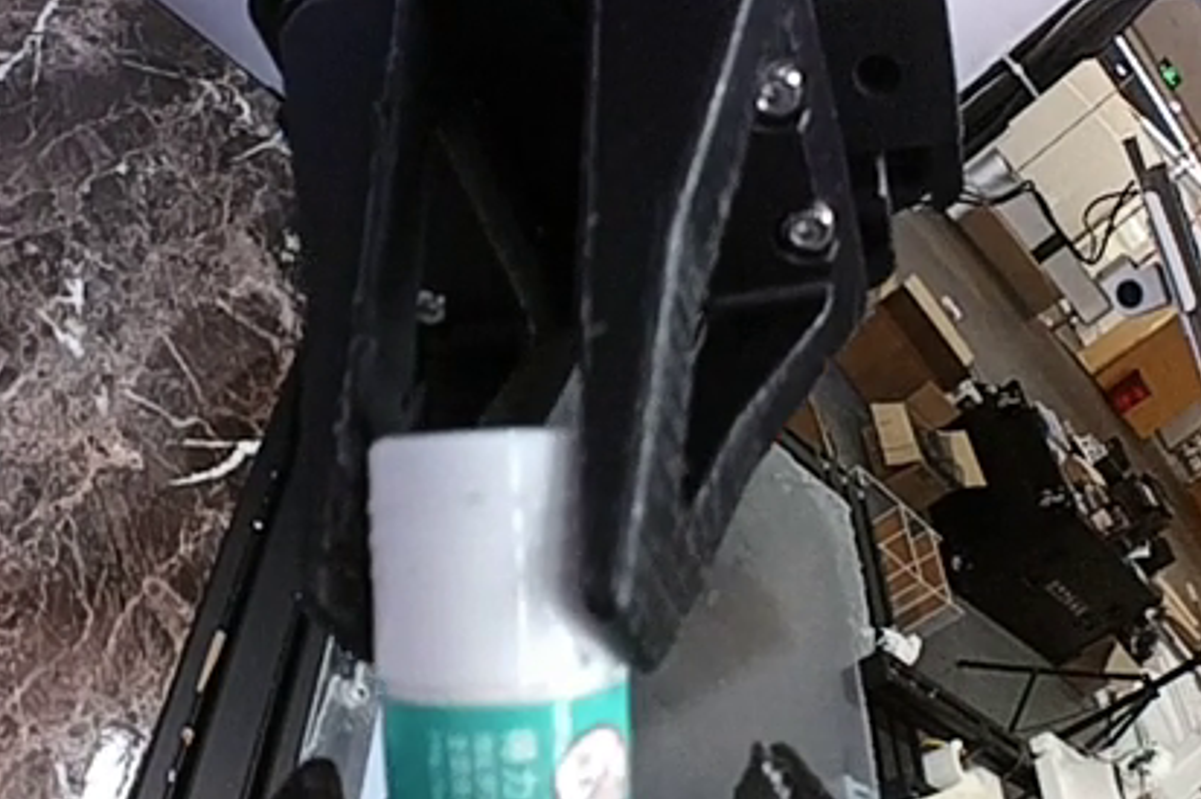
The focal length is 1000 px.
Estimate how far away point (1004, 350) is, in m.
3.880
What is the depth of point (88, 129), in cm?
49.1
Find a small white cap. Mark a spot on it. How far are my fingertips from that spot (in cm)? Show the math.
Where the fingertips would meet: pixel (548, 797), depth: about 9.2 cm
Small white cap: pixel (481, 620), depth: about 7.9 cm
Forward = object depth - fingertip depth = 7.9 - 9.2 = -1.3 cm
Right of the fingertips: about -0.6 cm
Down from the fingertips: about -2.5 cm
Distance = sqrt(forward^2 + right^2 + down^2) = sqrt((-1.3)^2 + (-0.6)^2 + (-2.5)^2) = 2.9 cm
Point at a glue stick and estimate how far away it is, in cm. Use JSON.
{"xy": [507, 742], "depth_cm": 7.6}
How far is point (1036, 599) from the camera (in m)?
3.144
